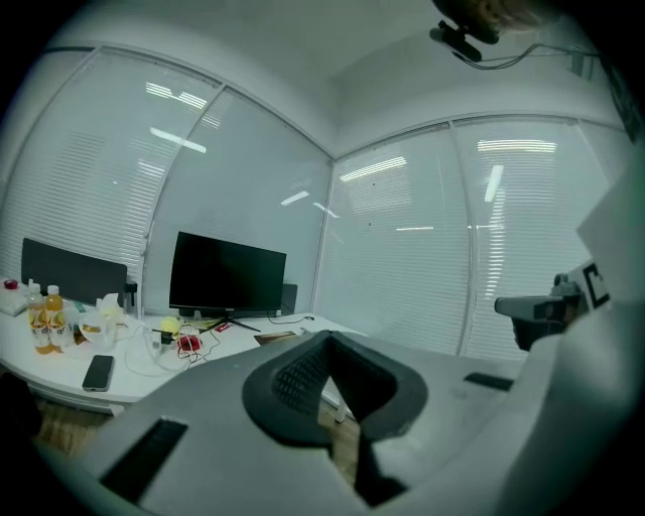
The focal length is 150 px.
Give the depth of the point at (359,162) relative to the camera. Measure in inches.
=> 52 inches
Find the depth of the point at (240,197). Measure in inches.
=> 36 inches
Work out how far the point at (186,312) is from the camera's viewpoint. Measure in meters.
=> 0.66 meters
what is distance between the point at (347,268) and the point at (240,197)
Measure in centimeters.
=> 95 centimeters
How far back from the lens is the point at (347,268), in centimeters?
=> 122 centimeters
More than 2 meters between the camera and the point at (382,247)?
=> nope
